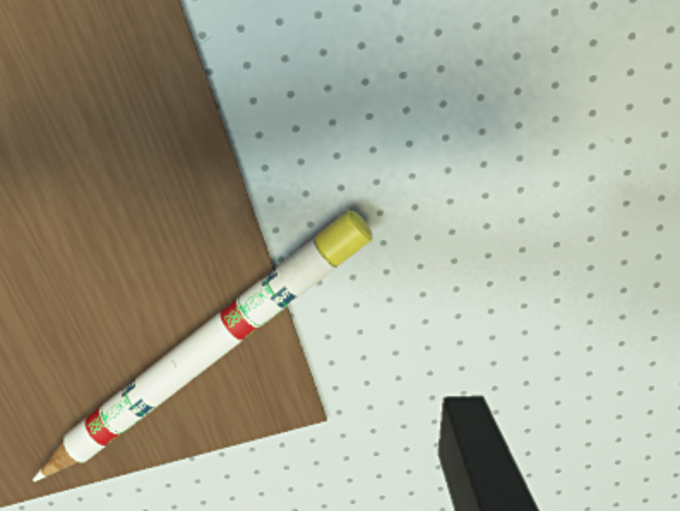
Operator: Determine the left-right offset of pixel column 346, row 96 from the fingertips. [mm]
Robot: right by 40 mm
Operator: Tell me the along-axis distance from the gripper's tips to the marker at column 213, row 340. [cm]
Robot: 9 cm
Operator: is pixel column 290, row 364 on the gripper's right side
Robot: yes
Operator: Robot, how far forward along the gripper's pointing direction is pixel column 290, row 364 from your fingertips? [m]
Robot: 0.10 m
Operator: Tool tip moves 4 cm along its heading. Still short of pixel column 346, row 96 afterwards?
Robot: yes
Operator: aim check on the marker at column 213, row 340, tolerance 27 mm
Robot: no
